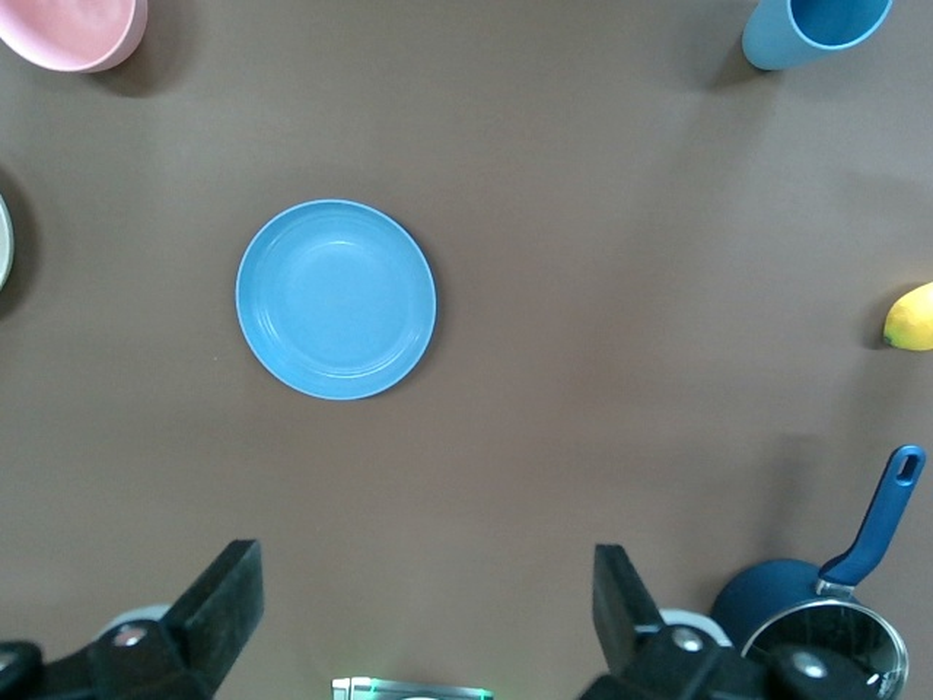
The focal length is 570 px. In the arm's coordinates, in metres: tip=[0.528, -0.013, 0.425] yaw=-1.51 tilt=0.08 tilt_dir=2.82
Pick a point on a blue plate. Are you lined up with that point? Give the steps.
Blue plate: pixel (336, 285)
Going straight down, the gripper lands at: (467, 331)
Gap right in the picture ≈ -0.133 m
Gap up in the picture ≈ 0.050 m
Picture right, in the arm's axes = (cos(yaw), sin(yaw)) = (cos(-1.51), sin(-1.51)) = (0.061, -0.998)
Picture up, in the arm's axes = (-sin(yaw), cos(yaw)) = (0.998, 0.061)
Move = gap right × picture right + gap up × picture up = -0.133 × (0.061, -0.998) + 0.050 × (0.998, 0.061) = (0.042, 0.136) m
Target = tip + move = (0.528, -0.013) + (0.042, 0.136) = (0.570, 0.123) m
Distance to move = √(0.042² + 0.136²) = 0.142 m
Lined up (within 0.02 m)? 0.142 ≥ 0.02, so no
